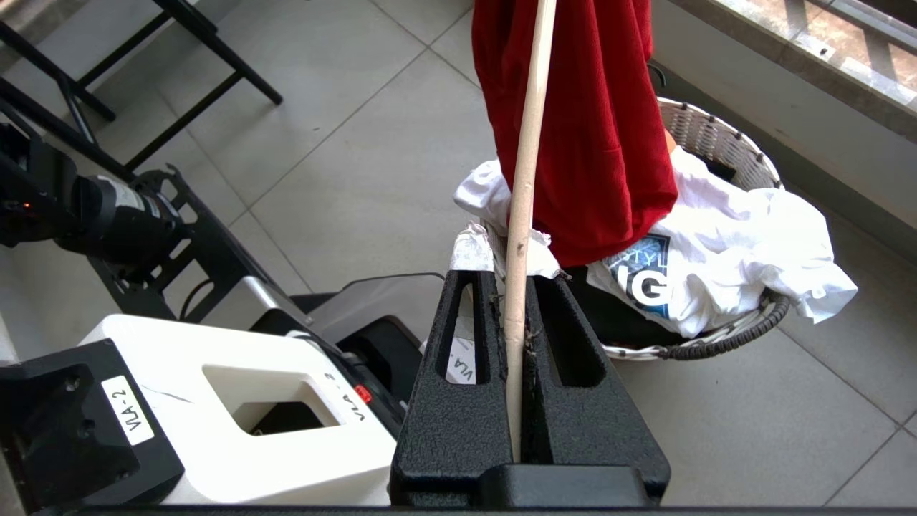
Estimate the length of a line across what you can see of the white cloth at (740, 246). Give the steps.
Physical size: about 19.4 cm
Opposite edges: (688, 337), (774, 189)
Size in pixels = sqrt((774 - 688)^2 + (337 - 189)^2) = 171 px
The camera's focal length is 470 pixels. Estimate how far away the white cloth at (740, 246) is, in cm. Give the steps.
Distance = focal length * physical size / size in pixels = 470 * 19.4 / 171 = 53.3 cm
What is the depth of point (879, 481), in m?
0.673
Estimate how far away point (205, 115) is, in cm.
125.6
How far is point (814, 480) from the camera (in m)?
0.692
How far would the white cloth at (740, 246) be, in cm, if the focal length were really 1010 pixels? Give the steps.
Distance = focal length * physical size / size in pixels = 1010 * 19.4 / 171 = 114.6 cm
